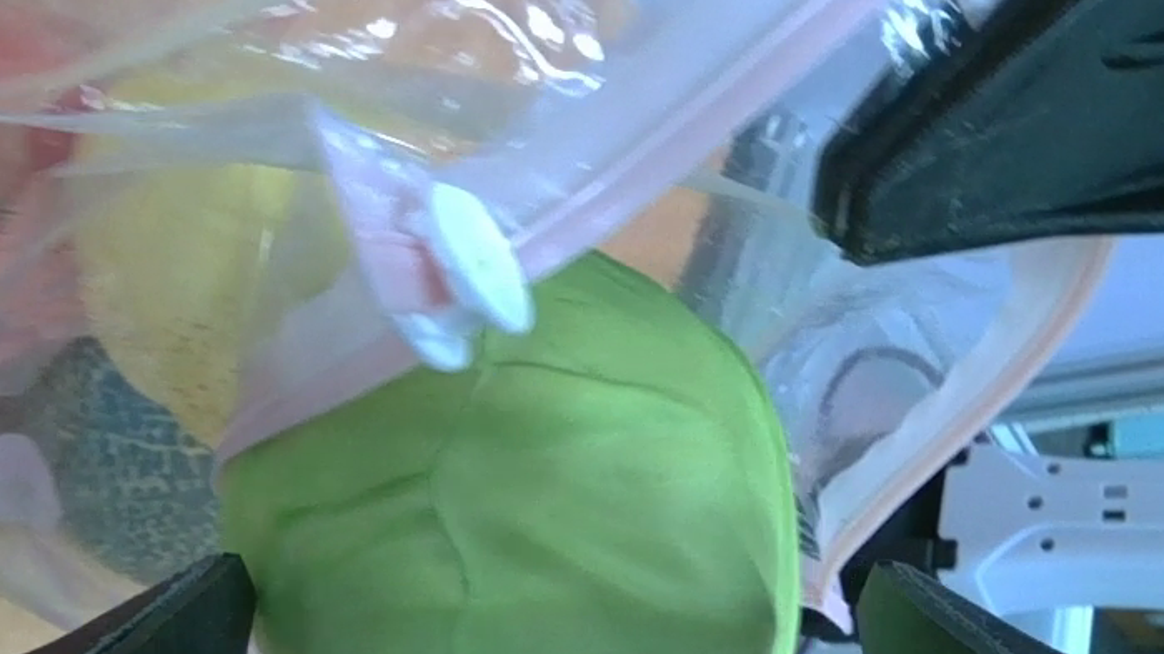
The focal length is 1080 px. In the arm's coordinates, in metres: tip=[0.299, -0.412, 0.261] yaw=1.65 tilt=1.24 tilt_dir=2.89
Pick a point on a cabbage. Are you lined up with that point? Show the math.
Cabbage: at (522, 591)
Spot straight below the gripper: (555, 587)
Error right in the image ~ -0.011 m
Error up in the image ~ -0.002 m
Image right, in the arm's axes = (cos(yaw), sin(yaw)) = (cos(1.65), sin(1.65)) = (-0.079, 0.997)
Image up, in the arm's axes = (-sin(yaw), cos(yaw)) = (-0.997, -0.079)
Move = error right * image right + error up * image up = -0.011 * (-0.079, 0.997) + (-0.002) * (-0.997, -0.079) = (0.003, -0.011) m
New position = tip + move = (0.299, -0.412) + (0.003, -0.011) = (0.302, -0.423) m
Distance to move = sqrt(0.003**2 + (-0.011)**2) = 0.011 m
Lined up (within 0.02 m)? 0.011 < 0.02, so yes
